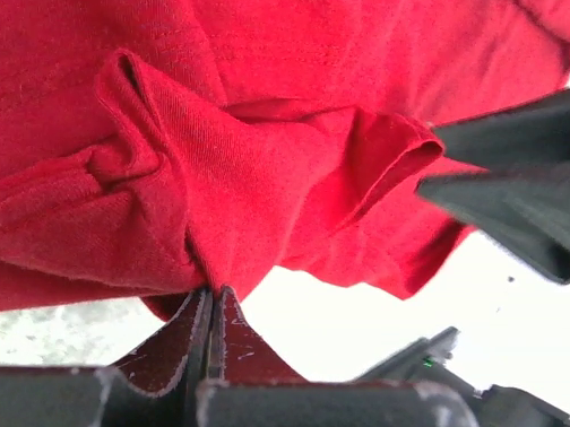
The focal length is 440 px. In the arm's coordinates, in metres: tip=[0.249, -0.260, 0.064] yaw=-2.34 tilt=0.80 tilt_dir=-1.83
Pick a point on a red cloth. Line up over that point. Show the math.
Red cloth: at (152, 133)
Going straight down, the gripper lands at: (202, 283)
Gap right in the image: about -0.002 m
Gap up in the image: about 0.048 m
Image right, in the arm's axes = (cos(yaw), sin(yaw)) = (cos(-2.34), sin(-2.34)) = (-0.696, -0.718)
Image up, in the arm's axes = (-sin(yaw), cos(yaw)) = (0.718, -0.696)
Move = gap right * image right + gap up * image up = -0.002 * (-0.696, -0.718) + 0.048 * (0.718, -0.696) = (0.036, -0.032) m
Goal = tip + move = (0.249, -0.260) + (0.036, -0.032) = (0.285, -0.292) m
Distance to move = sqrt(0.036^2 + (-0.032)^2) = 0.048 m
Lined up before the move (within 0.02 m)? 0.048 >= 0.02, so no
